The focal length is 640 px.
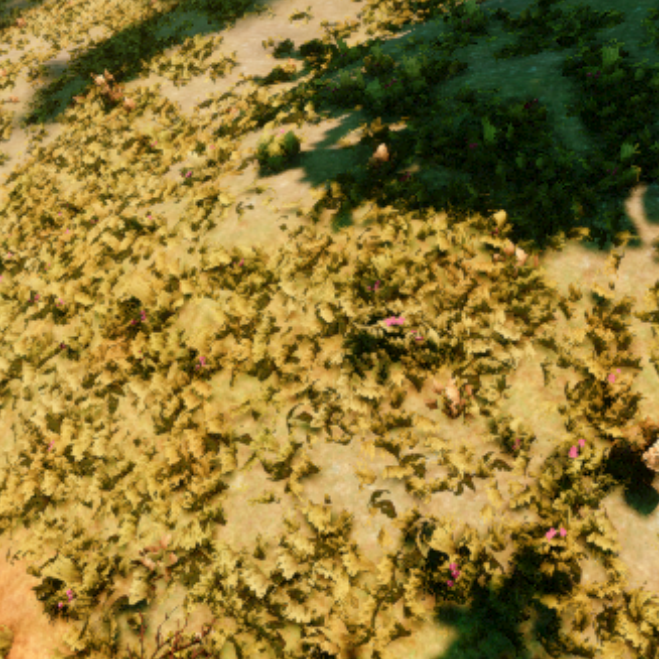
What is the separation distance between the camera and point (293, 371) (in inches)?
267

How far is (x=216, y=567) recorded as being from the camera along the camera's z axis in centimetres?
589

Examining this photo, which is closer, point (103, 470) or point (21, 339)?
point (103, 470)

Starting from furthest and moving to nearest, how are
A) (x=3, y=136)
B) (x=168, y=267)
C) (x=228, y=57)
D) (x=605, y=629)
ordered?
(x=3, y=136), (x=228, y=57), (x=168, y=267), (x=605, y=629)

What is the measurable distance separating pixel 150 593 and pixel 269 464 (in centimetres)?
159

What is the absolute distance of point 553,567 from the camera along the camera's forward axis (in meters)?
5.45

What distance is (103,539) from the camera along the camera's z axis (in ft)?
20.8

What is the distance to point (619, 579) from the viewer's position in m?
5.24

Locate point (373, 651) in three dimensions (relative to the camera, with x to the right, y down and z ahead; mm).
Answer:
(390, 2775, 5464)

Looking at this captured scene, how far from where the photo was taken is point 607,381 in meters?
6.32

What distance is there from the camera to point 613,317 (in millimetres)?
6472

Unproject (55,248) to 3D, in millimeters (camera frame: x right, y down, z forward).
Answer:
(-4863, -1418, 11768)

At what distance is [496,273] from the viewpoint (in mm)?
6844

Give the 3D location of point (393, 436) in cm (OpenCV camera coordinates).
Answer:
(66, 108, 643)

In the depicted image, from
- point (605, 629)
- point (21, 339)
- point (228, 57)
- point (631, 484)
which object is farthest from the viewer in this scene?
point (228, 57)

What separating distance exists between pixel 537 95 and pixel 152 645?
7885mm

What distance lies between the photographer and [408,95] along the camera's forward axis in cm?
958

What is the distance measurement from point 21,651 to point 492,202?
659 centimetres

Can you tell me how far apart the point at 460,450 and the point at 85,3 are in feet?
87.6

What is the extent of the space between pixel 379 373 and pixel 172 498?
8.01ft

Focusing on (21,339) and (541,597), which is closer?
(541,597)

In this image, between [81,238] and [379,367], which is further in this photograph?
[81,238]

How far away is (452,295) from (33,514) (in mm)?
4994
